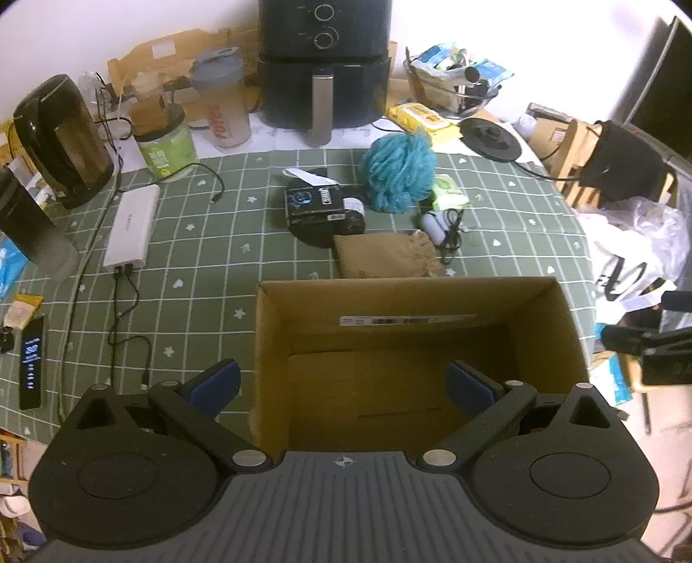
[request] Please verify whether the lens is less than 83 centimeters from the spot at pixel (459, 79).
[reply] yes
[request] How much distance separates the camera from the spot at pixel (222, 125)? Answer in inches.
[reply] About 19.0 inches from the camera.
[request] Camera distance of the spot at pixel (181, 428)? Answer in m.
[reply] The camera is 0.070 meters from the spot at pixel (181, 428).
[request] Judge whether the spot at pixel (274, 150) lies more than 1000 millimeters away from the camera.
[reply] no
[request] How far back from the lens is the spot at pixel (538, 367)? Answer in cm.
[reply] I'd say 26.7 centimeters.
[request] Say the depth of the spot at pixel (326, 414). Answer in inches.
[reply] About 13.5 inches.
